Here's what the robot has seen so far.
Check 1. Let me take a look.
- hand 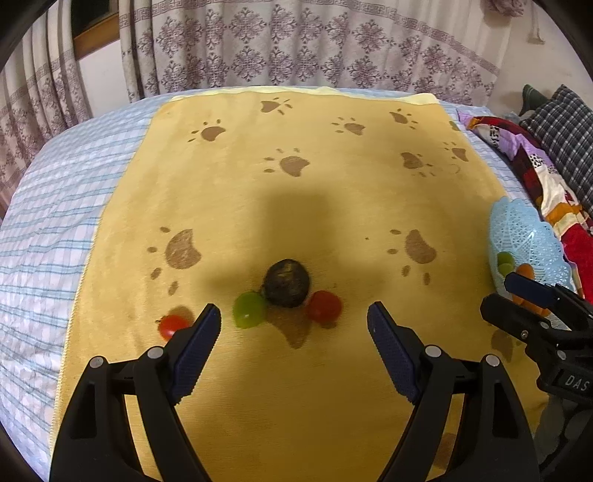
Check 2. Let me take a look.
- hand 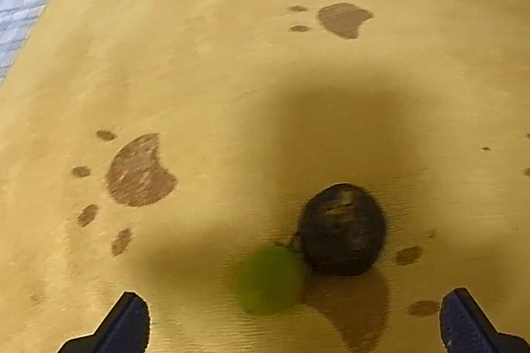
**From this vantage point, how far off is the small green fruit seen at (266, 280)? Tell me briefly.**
It's 16.3 cm away.

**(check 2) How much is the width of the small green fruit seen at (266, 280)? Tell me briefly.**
About 3.2 cm, judging by the image.

